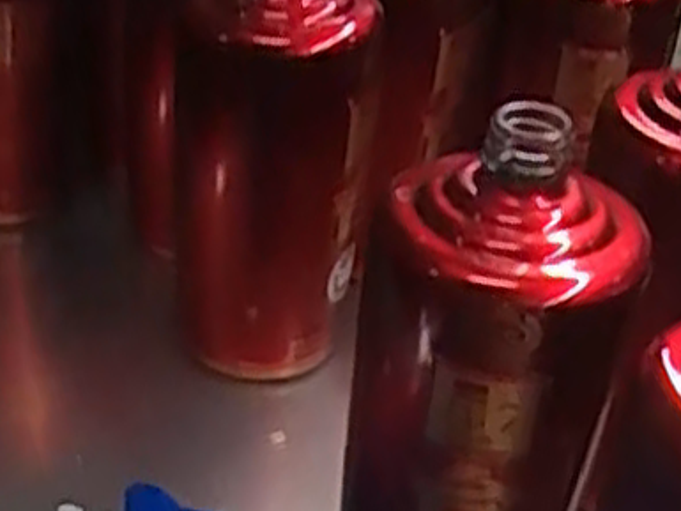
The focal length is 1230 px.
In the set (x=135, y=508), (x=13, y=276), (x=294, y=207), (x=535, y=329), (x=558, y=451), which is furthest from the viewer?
(x=13, y=276)

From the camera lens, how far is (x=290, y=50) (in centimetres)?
45.5

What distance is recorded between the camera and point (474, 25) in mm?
544

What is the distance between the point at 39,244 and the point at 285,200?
0.177 metres

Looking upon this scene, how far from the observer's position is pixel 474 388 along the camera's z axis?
349 millimetres

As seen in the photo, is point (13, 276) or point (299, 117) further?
point (13, 276)

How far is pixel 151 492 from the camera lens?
0.461 metres

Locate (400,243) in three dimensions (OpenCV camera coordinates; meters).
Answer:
(0.018, -0.004, 0.365)

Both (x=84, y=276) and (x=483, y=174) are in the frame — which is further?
(x=84, y=276)

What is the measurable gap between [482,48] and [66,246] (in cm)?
23.0

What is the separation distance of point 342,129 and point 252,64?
4.7 cm

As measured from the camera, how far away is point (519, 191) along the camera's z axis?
13.70 inches

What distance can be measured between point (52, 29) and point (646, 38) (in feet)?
0.878

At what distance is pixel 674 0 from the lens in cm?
53.5

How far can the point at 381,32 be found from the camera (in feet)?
1.592

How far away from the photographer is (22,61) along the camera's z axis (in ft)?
1.978

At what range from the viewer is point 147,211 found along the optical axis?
0.607m

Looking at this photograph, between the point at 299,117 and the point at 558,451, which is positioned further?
the point at 299,117

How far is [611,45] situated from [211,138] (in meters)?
0.170

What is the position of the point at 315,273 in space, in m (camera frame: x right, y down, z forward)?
(-0.011, 0.008, 0.526)

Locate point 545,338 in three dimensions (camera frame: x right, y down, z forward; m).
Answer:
(0.057, 0.023, 0.343)

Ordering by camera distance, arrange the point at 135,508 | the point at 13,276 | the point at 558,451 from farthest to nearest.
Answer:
the point at 13,276 > the point at 135,508 > the point at 558,451

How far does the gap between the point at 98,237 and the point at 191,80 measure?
159mm
